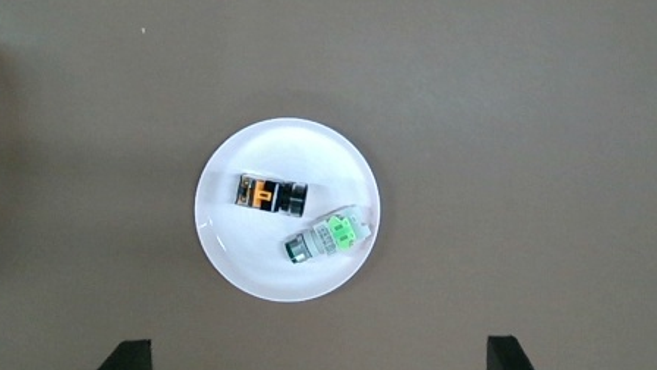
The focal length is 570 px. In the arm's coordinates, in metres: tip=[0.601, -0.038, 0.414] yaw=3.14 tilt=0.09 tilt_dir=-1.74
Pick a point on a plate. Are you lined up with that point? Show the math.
Plate: at (296, 150)
Spot straight below the gripper: (336, 189)
Error right in the picture ≈ -0.040 m
Error up in the picture ≈ 0.040 m
Picture right, in the arm's axes = (cos(yaw), sin(yaw)) = (cos(3.14), sin(3.14)) = (-1.000, 0.002)
Picture up, in the arm's axes = (-sin(yaw), cos(yaw)) = (-0.002, -1.000)
Move = error right · picture right + error up · picture up = -0.040 · (-1.000, 0.002) + 0.040 · (-0.002, -1.000) = (0.040, -0.040) m
Target = tip + move = (0.601, -0.038) + (0.040, -0.040) = (0.641, -0.078) m
Length of the move = √(0.040² + (-0.040)²) = 0.057 m
Lined up (within 0.02 m)? 0.057 ≥ 0.02, so no
